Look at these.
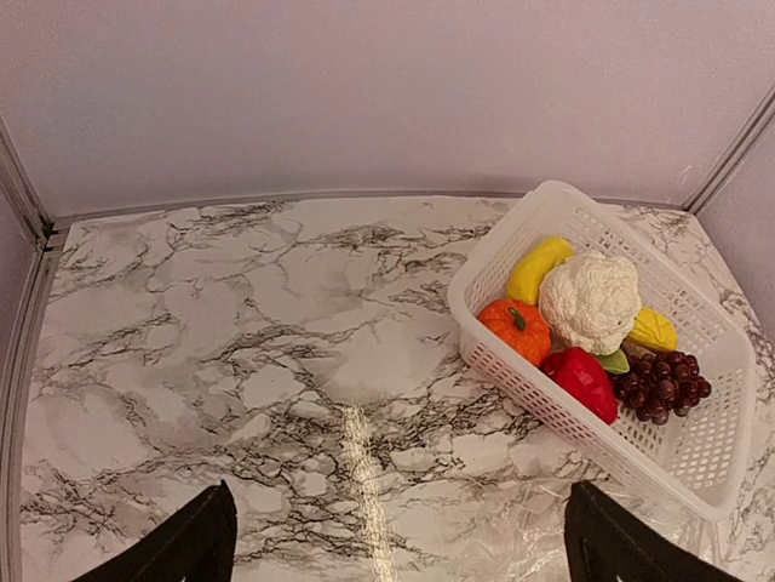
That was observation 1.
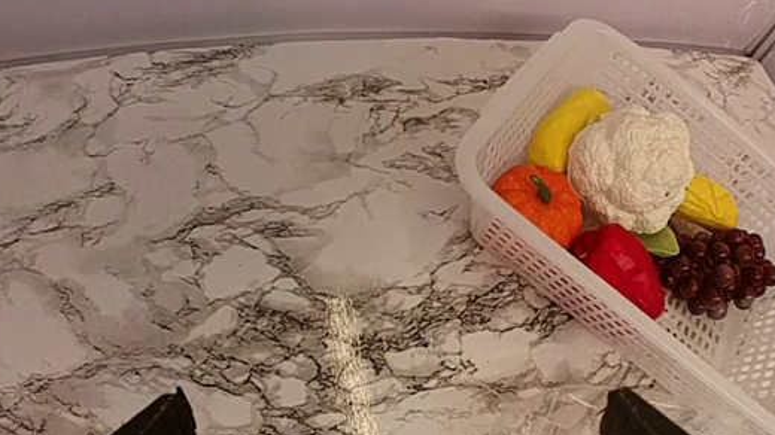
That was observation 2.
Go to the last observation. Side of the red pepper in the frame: right.
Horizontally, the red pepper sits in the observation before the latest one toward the right.
